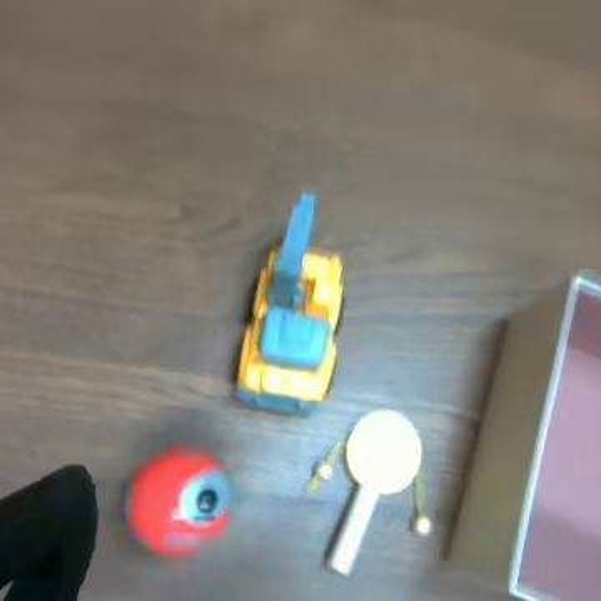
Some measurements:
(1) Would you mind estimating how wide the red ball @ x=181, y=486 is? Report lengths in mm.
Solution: ~53 mm
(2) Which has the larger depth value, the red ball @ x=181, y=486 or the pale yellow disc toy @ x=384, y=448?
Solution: The pale yellow disc toy
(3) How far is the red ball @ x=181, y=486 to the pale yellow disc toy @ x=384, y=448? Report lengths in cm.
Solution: ~13.7 cm
